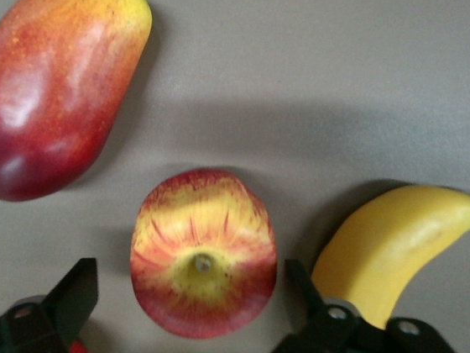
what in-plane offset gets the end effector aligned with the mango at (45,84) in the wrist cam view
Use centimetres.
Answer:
Shift 5.7cm to the left and 9.3cm up.
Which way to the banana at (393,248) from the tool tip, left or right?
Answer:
I'm going with right.
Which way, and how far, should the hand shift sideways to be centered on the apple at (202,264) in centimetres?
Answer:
It's 0.7cm to the right.
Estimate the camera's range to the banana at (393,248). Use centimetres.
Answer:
Approximately 15.9cm.
